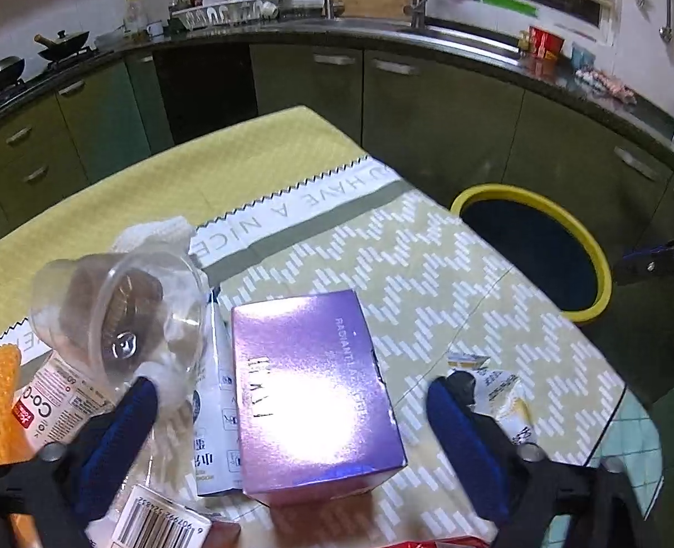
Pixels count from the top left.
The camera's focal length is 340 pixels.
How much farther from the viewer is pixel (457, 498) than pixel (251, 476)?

5.4 centimeters

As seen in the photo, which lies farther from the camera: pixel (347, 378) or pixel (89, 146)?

pixel (89, 146)

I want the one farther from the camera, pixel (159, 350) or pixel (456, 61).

pixel (456, 61)

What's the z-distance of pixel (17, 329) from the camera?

19.7 centimeters

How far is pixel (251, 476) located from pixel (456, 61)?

81.7 centimeters

